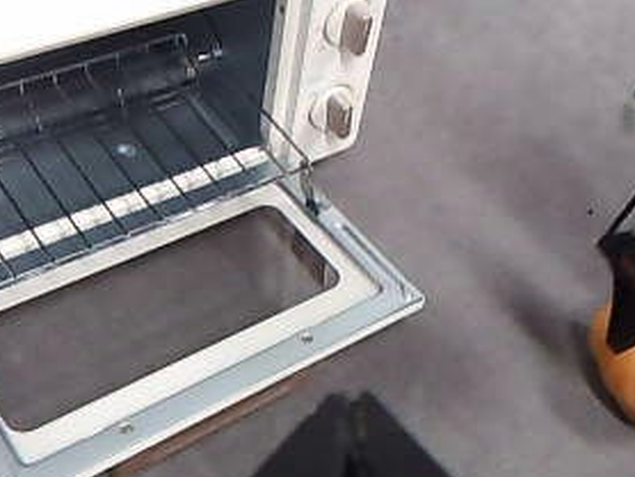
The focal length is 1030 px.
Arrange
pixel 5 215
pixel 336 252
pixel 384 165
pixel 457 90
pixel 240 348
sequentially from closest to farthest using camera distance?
pixel 240 348
pixel 5 215
pixel 336 252
pixel 384 165
pixel 457 90

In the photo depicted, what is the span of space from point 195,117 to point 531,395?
0.307 meters

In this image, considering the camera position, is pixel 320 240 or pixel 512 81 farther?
pixel 512 81

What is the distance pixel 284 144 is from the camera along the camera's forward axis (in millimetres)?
733

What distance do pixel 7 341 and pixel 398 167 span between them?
31.7cm

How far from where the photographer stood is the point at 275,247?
0.724m

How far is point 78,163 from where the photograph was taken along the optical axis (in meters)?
0.707

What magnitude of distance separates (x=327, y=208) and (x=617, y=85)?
0.324m

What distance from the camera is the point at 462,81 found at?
2.875 feet

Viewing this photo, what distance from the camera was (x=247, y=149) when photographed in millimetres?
732

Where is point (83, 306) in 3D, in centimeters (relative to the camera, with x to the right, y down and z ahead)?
(-14.9, 4.4, 66.9)

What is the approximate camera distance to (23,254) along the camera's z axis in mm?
646

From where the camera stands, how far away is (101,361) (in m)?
0.645

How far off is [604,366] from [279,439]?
0.215 meters

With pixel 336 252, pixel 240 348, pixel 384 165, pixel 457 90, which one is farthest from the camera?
pixel 457 90

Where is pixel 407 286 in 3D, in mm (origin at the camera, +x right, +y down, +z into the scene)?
(60, 32, 684)

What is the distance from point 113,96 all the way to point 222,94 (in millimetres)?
78

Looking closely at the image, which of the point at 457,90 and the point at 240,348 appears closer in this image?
the point at 240,348

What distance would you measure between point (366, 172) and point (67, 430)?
31.9cm

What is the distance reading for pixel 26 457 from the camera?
0.554 metres

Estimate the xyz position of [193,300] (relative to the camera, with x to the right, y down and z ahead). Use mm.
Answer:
(-82, 41, 685)

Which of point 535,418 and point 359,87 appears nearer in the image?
point 535,418

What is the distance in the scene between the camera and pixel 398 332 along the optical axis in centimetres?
69.1
